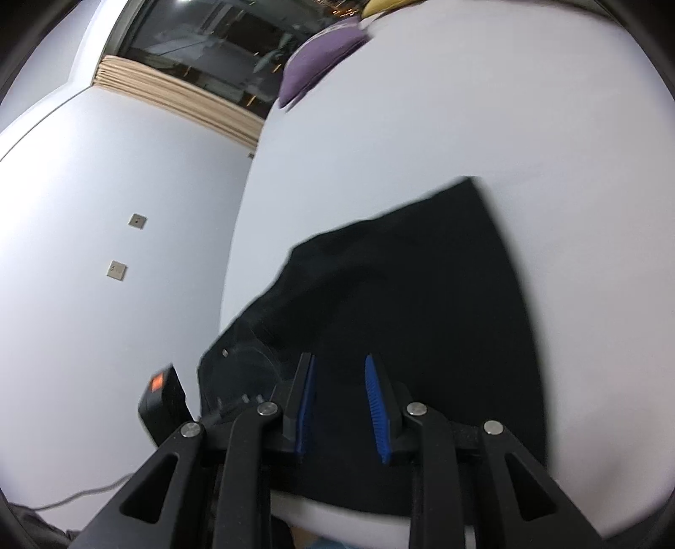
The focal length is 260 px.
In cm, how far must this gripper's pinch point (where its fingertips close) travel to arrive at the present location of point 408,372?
4.7

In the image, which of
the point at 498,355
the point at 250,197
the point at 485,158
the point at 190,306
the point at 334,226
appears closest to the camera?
the point at 498,355

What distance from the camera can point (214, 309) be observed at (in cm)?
145.5

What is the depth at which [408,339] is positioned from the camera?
0.156 meters

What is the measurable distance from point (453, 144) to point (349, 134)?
0.623 feet

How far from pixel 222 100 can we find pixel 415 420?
2.762 m

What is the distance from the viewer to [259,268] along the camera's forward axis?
36.7 centimetres

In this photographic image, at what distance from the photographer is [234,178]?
2.019 meters

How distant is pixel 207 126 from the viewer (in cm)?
190.9

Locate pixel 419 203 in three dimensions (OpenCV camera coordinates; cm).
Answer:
(6.1, -6.7, 18.4)

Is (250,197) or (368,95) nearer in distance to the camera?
(368,95)

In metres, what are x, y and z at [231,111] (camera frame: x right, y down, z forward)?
(-1.029, -1.722, 1.897)

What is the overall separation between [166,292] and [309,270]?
4.555 ft

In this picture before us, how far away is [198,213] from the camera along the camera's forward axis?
5.265 feet

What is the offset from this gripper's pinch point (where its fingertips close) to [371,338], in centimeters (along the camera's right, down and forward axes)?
(2.2, -0.4, 4.9)

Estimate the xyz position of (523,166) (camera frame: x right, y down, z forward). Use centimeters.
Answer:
(12.4, -8.4, 12.6)

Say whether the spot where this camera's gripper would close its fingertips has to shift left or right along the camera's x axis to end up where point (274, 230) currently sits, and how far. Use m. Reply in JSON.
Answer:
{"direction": "left", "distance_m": 0.099}

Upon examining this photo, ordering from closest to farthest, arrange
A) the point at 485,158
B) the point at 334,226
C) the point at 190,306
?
the point at 485,158
the point at 334,226
the point at 190,306

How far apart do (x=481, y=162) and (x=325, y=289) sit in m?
0.161

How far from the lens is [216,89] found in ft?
6.392

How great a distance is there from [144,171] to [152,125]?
24.75 inches

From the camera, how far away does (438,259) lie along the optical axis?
0.155 m

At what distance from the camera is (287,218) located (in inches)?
14.11

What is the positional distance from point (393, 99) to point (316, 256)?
245 millimetres

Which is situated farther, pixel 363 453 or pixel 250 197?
pixel 250 197

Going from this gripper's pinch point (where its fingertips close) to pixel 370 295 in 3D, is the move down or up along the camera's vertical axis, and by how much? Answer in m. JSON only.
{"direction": "up", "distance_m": 0.033}

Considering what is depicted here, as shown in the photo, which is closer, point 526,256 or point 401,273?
point 526,256
